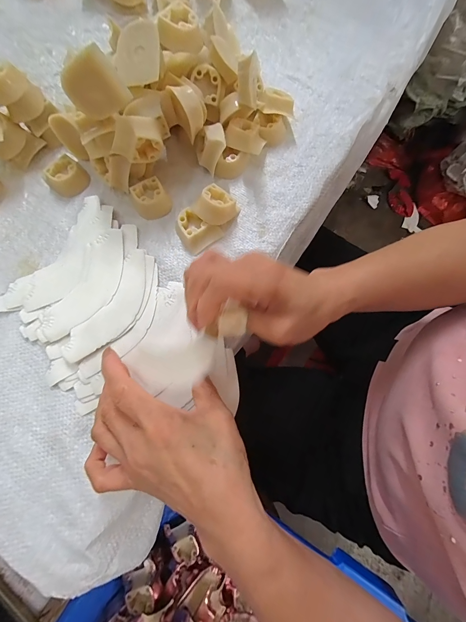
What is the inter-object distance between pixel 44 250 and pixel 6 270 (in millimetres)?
40

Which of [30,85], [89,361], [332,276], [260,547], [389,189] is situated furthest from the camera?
[389,189]

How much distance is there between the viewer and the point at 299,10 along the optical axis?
1.209 ft

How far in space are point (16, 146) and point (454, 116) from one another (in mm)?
1304

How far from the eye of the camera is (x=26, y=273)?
0.919ft

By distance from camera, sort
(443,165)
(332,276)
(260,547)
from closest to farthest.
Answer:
1. (260,547)
2. (332,276)
3. (443,165)

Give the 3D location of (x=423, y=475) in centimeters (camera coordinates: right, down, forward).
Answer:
(14.3, 12.4, 21.3)

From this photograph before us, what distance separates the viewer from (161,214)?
297 mm

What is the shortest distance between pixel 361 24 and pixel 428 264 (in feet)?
1.17

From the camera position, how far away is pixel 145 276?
10.84 inches

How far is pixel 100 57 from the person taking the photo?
0.21m

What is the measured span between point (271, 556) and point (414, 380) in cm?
18.5

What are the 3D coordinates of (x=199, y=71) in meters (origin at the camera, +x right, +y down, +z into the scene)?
(-0.033, -0.232, 0.274)

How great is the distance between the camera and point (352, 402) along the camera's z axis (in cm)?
35.3

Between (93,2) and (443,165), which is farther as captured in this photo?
(443,165)

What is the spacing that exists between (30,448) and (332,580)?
25.2cm

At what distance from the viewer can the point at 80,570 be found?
8.67 inches

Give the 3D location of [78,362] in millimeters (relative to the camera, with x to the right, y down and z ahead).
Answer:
(-138, 46, 254)

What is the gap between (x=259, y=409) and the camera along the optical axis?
39.3 cm

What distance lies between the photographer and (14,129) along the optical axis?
0.29 metres

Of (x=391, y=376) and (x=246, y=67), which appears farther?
(x=391, y=376)

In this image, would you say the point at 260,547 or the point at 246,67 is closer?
the point at 260,547

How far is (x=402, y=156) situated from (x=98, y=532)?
1417 millimetres
